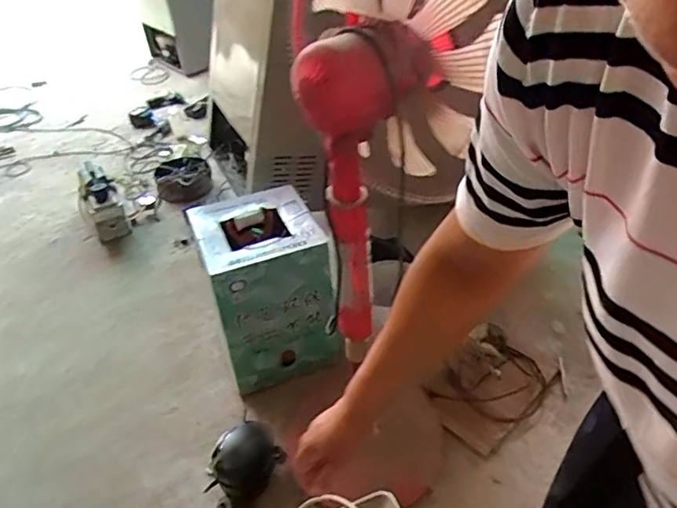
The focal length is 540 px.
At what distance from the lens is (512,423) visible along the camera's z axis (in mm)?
1408

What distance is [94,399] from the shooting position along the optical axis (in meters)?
1.555

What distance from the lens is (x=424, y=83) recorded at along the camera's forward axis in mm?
781

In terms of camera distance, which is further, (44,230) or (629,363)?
(44,230)

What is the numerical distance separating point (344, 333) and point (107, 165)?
1959mm

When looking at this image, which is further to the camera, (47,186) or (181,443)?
(47,186)

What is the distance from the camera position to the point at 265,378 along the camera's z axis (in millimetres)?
1514

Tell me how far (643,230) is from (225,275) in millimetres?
1087

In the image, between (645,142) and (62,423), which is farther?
(62,423)

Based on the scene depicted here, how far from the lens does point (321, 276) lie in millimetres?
1411

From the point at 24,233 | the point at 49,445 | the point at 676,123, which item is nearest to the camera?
the point at 676,123

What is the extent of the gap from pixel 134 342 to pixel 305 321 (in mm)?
616

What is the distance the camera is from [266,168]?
1.646 meters

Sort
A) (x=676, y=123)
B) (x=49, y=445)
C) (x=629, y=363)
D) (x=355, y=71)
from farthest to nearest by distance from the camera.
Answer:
(x=49, y=445) > (x=355, y=71) > (x=629, y=363) > (x=676, y=123)

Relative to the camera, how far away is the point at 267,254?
1.318 m

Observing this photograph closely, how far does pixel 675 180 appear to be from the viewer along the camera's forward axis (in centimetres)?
22.2

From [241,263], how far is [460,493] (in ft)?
2.476

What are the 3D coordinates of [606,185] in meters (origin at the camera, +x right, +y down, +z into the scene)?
(0.131, -0.033, 0.265)

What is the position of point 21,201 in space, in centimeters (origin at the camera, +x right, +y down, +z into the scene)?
(-130.7, -21.6, 222.3)

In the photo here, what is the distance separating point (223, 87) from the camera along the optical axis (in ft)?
6.738

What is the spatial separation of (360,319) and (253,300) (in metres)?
0.402

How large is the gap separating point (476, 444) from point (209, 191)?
156.9 cm

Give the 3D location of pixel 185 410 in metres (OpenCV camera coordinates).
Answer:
(-0.424, 0.436, 1.500)
